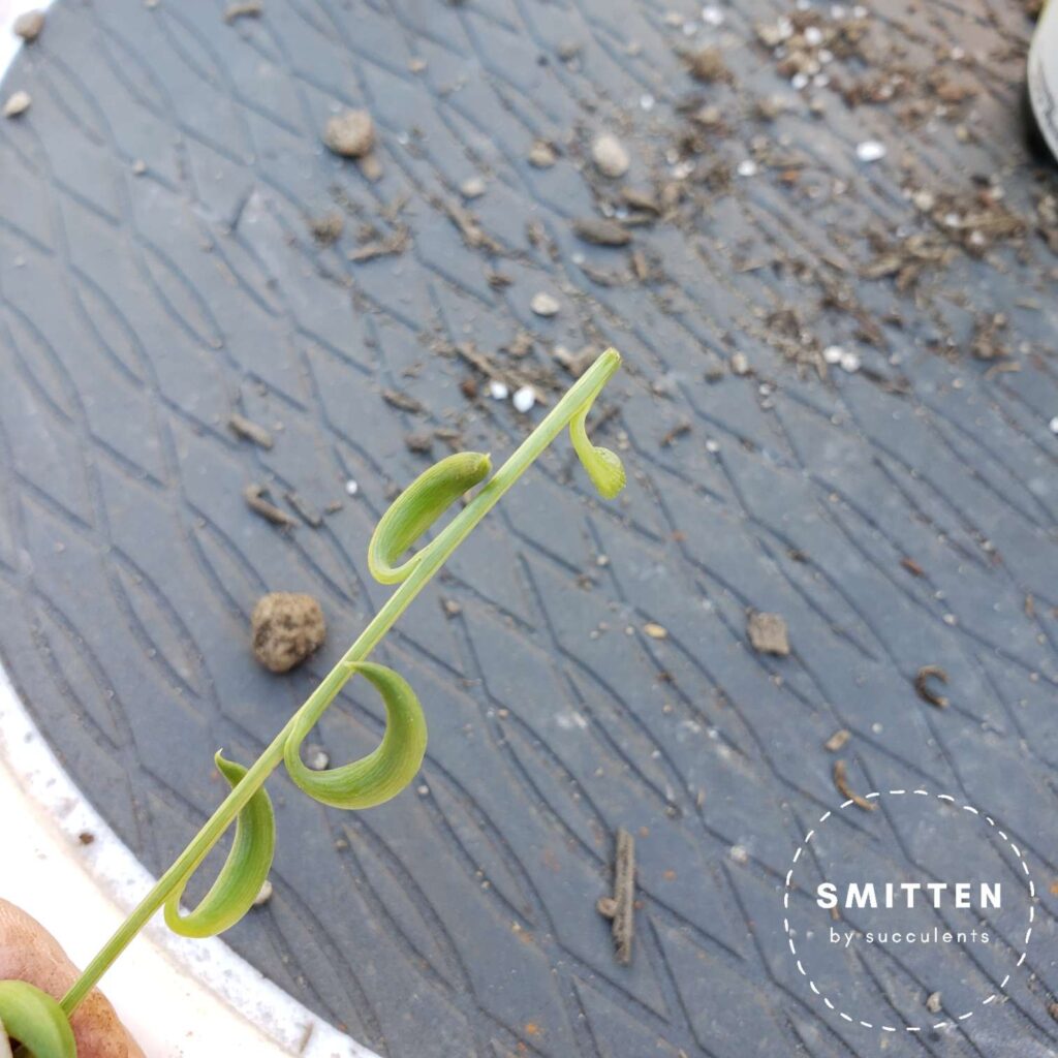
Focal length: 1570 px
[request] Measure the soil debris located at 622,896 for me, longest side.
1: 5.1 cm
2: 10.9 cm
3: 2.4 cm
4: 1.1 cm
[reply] 3: 2.4 cm
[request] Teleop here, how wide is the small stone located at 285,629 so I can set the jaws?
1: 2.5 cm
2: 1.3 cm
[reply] 2: 1.3 cm
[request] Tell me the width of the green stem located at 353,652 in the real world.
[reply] 0.2 cm
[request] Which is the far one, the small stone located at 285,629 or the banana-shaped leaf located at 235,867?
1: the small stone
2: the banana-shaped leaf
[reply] 1: the small stone
